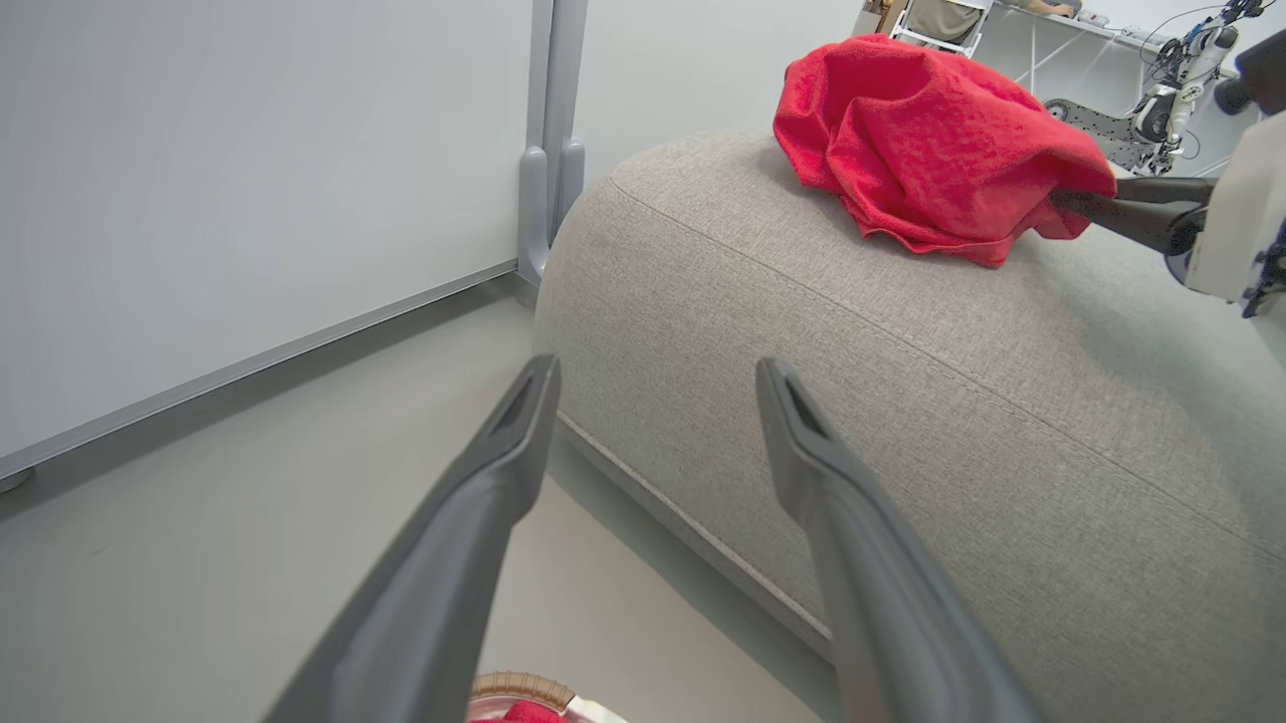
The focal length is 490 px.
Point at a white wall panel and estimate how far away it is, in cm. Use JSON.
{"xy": [252, 202], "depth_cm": 40.4}
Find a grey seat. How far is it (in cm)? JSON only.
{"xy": [904, 402], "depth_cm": 27.0}
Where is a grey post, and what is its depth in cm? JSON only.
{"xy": [548, 151], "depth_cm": 65.0}
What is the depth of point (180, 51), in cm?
31.7
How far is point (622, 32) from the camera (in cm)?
63.3
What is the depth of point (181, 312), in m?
0.401
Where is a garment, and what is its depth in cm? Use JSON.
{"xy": [934, 142], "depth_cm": 28.0}
